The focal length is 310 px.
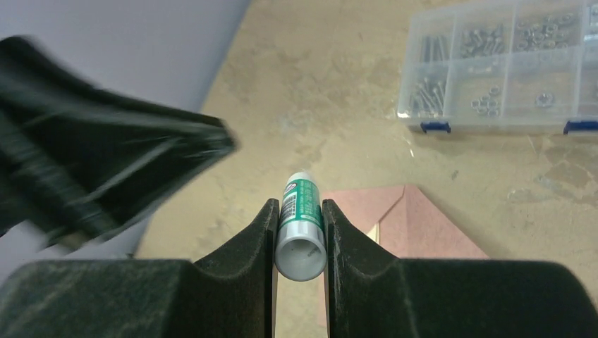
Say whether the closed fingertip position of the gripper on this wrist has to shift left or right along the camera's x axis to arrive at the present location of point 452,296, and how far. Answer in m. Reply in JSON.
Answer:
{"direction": "right", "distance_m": 0.020}

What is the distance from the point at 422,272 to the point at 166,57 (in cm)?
62.7

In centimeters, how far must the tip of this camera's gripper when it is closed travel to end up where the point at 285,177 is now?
30.1

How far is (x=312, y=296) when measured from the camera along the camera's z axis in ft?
1.245

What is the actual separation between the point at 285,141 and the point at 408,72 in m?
0.202

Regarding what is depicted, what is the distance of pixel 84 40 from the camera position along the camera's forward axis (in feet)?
1.520

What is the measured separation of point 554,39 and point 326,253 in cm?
32.0

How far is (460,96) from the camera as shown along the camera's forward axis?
301 mm

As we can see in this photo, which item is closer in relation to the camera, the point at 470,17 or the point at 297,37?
the point at 470,17

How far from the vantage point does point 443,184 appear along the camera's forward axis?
330mm

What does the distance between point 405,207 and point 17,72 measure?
1.083 feet

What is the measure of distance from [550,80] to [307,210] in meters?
0.273

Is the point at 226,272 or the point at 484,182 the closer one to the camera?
the point at 226,272

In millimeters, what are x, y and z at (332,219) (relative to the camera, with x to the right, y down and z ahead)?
(12, 19, 127)

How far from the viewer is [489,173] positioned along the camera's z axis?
12.15 inches

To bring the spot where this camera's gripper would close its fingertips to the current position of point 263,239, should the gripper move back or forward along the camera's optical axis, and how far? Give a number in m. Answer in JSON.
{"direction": "back", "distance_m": 0.043}

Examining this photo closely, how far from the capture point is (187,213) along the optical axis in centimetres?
54.8

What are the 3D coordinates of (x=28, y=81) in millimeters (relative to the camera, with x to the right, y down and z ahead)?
(-118, -39, 130)

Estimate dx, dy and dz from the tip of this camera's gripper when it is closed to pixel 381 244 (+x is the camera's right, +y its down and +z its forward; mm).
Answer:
(90, 56, 201)

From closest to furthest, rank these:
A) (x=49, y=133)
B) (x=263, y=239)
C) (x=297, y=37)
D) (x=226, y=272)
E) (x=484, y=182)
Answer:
(x=226, y=272)
(x=263, y=239)
(x=49, y=133)
(x=484, y=182)
(x=297, y=37)

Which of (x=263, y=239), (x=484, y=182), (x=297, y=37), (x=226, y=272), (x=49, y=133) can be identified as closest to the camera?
(x=226, y=272)

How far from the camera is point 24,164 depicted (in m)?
0.131

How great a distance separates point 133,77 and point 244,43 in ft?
0.677

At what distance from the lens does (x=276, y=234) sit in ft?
0.396

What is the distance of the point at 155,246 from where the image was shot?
57.6 centimetres

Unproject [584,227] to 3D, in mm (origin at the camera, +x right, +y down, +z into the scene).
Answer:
(240, 46, 260)

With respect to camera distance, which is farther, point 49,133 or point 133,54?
point 133,54
